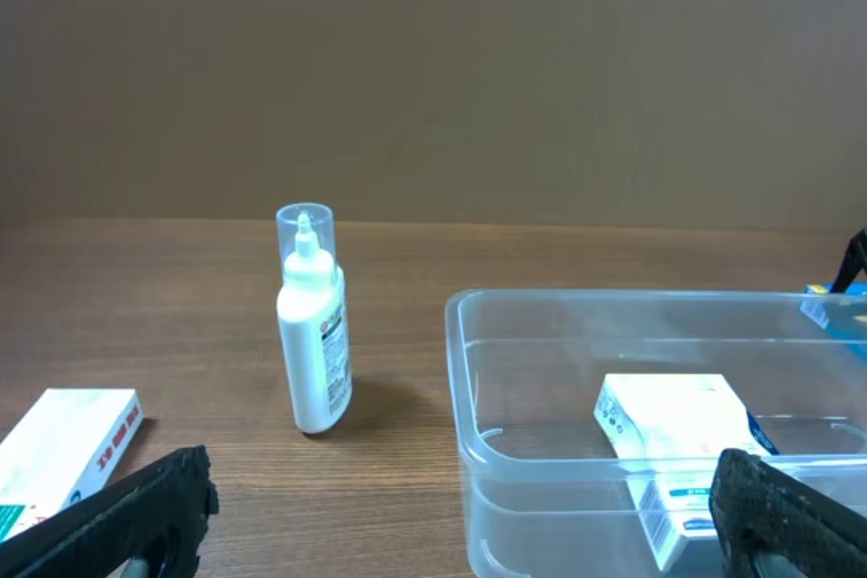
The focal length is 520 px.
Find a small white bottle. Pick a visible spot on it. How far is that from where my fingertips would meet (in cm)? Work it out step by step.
Where the fingertips would meet: pixel (461, 474), depth: about 9.5 cm
Small white bottle: pixel (312, 296), depth: about 28.6 cm
Forward = object depth - fingertip depth = 28.6 - 9.5 = 19.1 cm
Right of the fingertips: about -8.4 cm
Down from the fingertips: about -3.0 cm
Distance = sqrt(forward^2 + right^2 + down^2) = sqrt(19.1^2 + (-8.4)^2 + (-3.0)^2) = 21.1 cm
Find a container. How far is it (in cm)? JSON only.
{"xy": [537, 342], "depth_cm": 31.5}
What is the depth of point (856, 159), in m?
0.622
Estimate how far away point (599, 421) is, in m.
0.331
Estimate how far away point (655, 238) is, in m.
0.625
